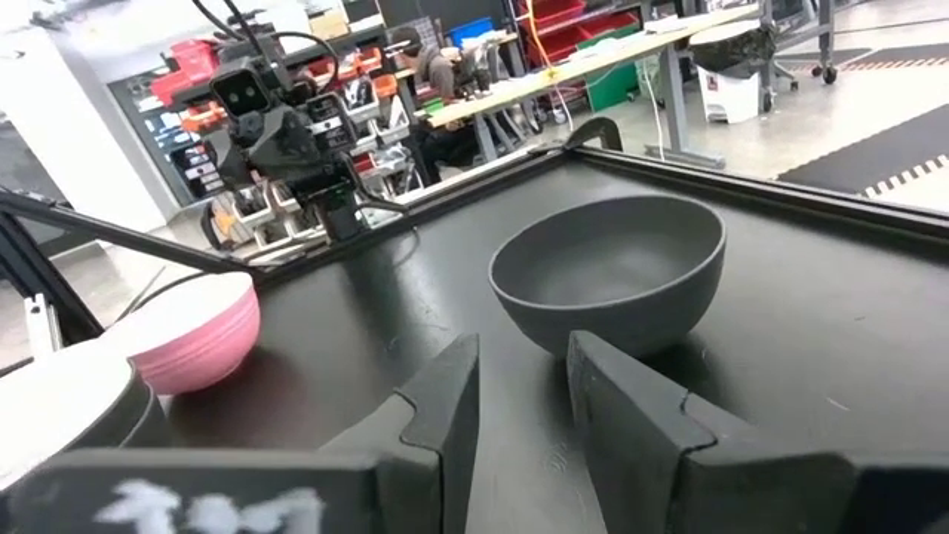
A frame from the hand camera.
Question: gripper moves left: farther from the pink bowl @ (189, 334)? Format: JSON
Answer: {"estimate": false}

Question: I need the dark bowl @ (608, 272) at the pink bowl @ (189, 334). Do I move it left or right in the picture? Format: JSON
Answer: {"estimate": "left"}

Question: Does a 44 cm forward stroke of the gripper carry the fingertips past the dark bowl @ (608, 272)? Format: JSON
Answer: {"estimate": true}

